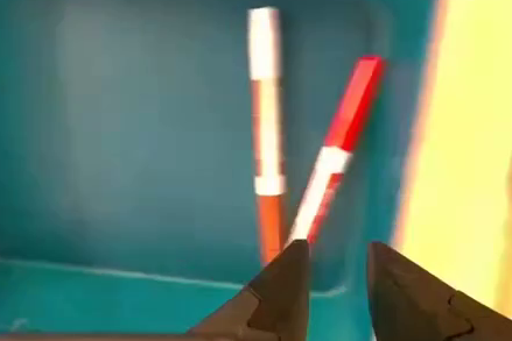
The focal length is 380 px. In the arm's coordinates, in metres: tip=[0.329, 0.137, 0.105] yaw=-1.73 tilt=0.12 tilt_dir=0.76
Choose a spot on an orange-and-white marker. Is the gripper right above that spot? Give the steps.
Orange-and-white marker: pixel (266, 121)
Going straight down, the gripper lands at: (346, 181)
Error right in the picture: about -0.040 m
Error up in the picture: about 0.032 m
Picture right, in the arm's axes = (cos(yaw), sin(yaw)) = (cos(-1.73), sin(-1.73)) = (-0.159, -0.987)
Picture up, in the arm's axes = (-sin(yaw), cos(yaw)) = (0.987, -0.159)
Move = error right * picture right + error up * picture up = -0.040 * (-0.159, -0.987) + 0.032 * (0.987, -0.159) = (0.038, 0.034) m
New position = tip + move = (0.329, 0.137) + (0.038, 0.034) = (0.367, 0.171) m
Distance to move = sqrt(0.038^2 + 0.034^2) = 0.051 m
Lined up (within 0.02 m)? 0.051 >= 0.02, so no
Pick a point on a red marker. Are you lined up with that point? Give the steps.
Red marker: pixel (335, 146)
Going straight down, the gripper lands at: (346, 181)
Error right in the picture: about -0.005 m
Error up in the picture: about 0.020 m
Picture right, in the arm's axes = (cos(yaw), sin(yaw)) = (cos(-1.73), sin(-1.73)) = (-0.159, -0.987)
Picture up, in the arm's axes = (-sin(yaw), cos(yaw)) = (0.987, -0.159)
Move = error right * picture right + error up * picture up = -0.005 * (-0.159, -0.987) + 0.020 * (0.987, -0.159) = (0.021, 0.002) m
New position = tip + move = (0.329, 0.137) + (0.021, 0.002) = (0.350, 0.139) m
Distance to move = sqrt(0.021^2 + 0.002^2) = 0.021 m
Lined up (within 0.02 m)? 0.021 >= 0.02, so no
